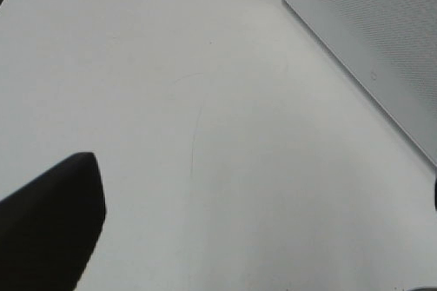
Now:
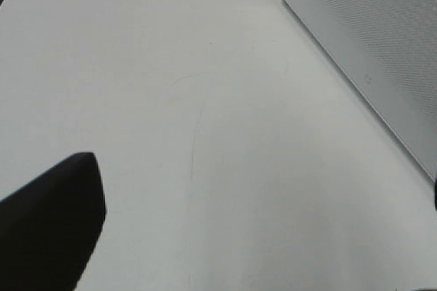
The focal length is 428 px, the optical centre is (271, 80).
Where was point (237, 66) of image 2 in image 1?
[239, 66]
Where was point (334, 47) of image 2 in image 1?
[335, 47]
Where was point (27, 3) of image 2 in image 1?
[27, 2]
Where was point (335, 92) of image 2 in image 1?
[337, 92]
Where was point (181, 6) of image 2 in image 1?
[181, 6]
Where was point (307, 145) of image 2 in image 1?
[310, 145]
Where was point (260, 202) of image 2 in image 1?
[263, 202]
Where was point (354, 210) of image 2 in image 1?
[358, 210]
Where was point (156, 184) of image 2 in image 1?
[159, 184]
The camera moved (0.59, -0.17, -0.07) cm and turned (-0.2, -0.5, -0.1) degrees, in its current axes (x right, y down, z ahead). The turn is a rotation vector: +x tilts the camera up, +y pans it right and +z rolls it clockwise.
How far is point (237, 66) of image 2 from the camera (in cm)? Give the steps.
Same point in image 1: (239, 66)
Lens distortion: small
Corrected for the turn = (239, 66) rotated by (0.2, 0.5, 0.1) degrees = (243, 64)
Disparity in x = 243 - 237 = 6 px, too small to triangulate
Depth ~ 47.1 cm
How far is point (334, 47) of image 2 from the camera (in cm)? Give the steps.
Same point in image 1: (335, 47)
Lens distortion: small
Corrected for the turn = (335, 47) rotated by (0.2, 0.5, 0.1) degrees = (339, 46)
Disparity in x = 339 - 334 = 5 px, too small to triangulate
Depth ~ 47.3 cm
